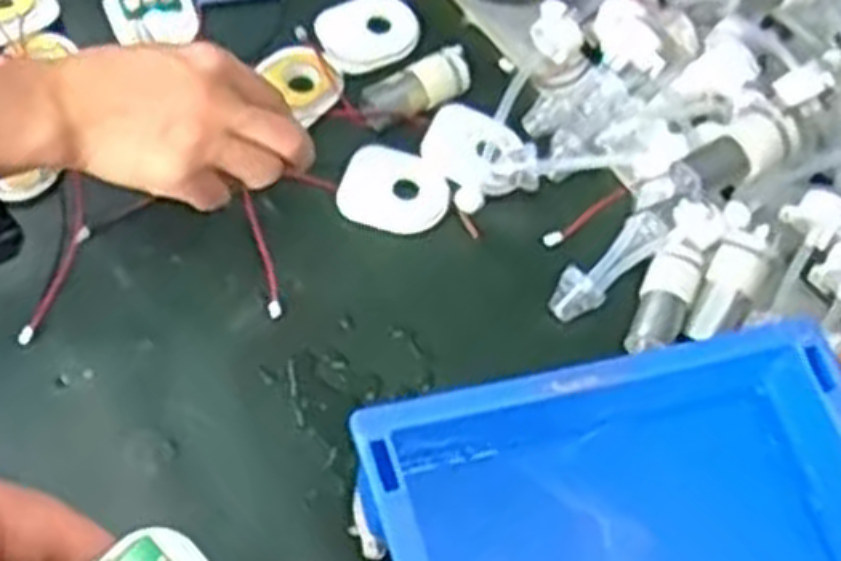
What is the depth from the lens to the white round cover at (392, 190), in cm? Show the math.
Edges: (342, 176), (449, 208)
Real size across the line of sight ≈ 6.1 cm
Size in the image = √((449 − 342)² + (208 − 176)²) = 112 px
Focal length ≈ 1190 px
Depth = focal length × real size / size in the image = 1190 × 6.1 / 112 = 64.8 cm
